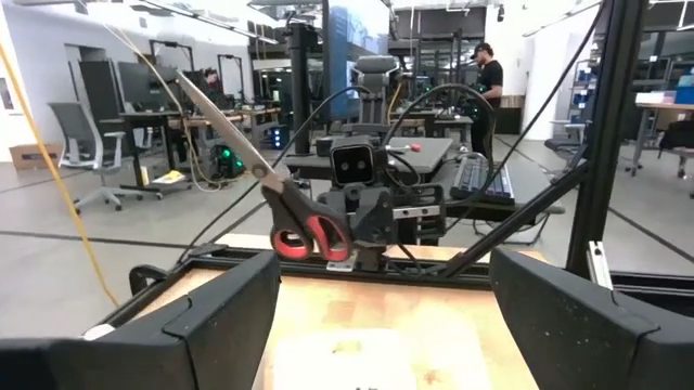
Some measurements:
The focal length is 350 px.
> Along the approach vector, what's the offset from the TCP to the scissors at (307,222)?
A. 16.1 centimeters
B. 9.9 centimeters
A
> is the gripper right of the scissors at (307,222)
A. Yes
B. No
A
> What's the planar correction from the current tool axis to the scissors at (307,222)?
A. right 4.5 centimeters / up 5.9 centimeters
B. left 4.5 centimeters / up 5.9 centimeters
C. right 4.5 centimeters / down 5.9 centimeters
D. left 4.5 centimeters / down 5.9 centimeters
D
